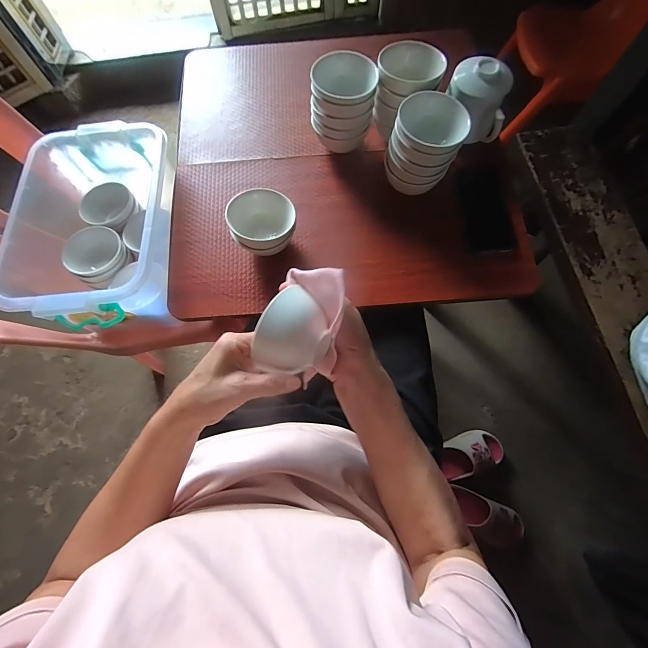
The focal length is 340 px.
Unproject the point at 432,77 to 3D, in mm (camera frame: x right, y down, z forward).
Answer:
(158, -360, 497)

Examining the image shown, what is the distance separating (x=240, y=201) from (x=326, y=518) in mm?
419

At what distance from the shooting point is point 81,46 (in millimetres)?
1262

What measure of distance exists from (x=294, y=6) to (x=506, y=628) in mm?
1663

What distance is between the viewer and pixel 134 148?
0.598 meters

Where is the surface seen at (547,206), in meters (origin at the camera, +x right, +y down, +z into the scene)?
(0.389, -0.204, 0.593)

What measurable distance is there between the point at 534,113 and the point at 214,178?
99.4 cm

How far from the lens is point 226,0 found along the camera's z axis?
3.799 ft

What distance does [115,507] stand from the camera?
0.312 m

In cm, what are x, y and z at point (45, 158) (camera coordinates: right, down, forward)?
(-46.6, -27.6, 57.0)

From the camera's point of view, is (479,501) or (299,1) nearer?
(479,501)

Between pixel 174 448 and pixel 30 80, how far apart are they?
4.904ft

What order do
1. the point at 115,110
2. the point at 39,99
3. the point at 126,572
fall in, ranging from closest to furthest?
1. the point at 126,572
2. the point at 39,99
3. the point at 115,110

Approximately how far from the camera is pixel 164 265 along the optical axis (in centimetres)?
55.6

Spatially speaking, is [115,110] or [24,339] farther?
[115,110]

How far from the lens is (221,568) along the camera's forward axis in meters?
0.239

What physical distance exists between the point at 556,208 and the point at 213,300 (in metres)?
0.601

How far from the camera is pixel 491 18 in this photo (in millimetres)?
1098

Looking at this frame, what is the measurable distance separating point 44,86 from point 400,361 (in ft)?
5.078

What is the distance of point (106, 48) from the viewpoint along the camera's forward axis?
127.4 centimetres

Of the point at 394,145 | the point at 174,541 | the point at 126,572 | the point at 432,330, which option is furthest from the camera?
the point at 432,330

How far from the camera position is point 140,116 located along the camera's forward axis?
128.0 centimetres

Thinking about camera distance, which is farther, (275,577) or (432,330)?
(432,330)
